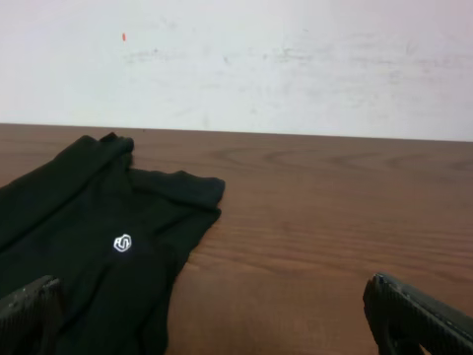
- Side of the white round logo at (x=122, y=241) with respect to the end effector: left or right? Reply in plain English.
- Looks like left.
- How far does the TCP still need to travel forward to reach the level of the white round logo at (x=122, y=241)? Use centimetres. Reply in plain English.
- Approx. 17.8 centimeters.
